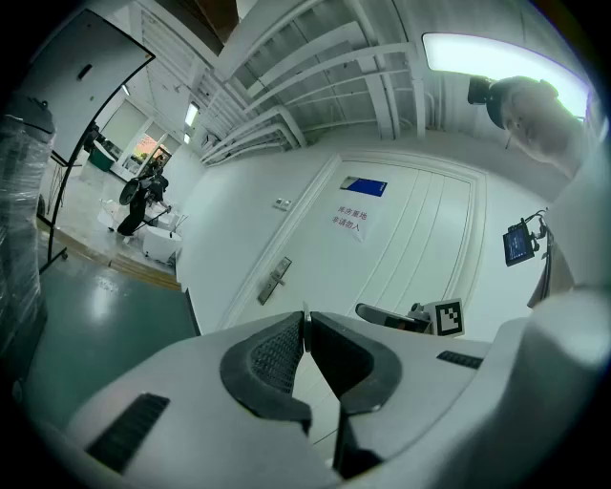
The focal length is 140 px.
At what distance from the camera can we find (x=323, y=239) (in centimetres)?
83.8

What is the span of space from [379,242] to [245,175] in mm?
2057

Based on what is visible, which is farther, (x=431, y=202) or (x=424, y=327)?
(x=431, y=202)

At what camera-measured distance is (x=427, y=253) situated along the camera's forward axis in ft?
1.756

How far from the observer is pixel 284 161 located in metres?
1.502

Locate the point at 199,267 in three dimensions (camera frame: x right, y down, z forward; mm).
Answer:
(-1307, 307, 1527)

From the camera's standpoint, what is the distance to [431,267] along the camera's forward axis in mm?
506

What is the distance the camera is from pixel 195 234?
2114 millimetres

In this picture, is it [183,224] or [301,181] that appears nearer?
[301,181]

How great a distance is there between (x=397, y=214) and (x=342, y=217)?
0.309 meters

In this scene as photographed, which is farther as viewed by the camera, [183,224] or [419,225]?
[183,224]

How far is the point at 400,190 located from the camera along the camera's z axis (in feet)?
2.353

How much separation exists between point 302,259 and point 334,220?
30.5cm

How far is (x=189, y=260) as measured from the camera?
1.806 m

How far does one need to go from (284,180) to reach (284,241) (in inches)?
26.85

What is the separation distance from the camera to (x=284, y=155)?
160.6 cm

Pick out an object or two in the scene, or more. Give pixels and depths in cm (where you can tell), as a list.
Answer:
- door lock [273, 279]: 88.4 cm
- thin key [305, 308]

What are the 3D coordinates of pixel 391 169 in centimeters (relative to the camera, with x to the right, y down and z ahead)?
(55.9, -47.6, 79.5)
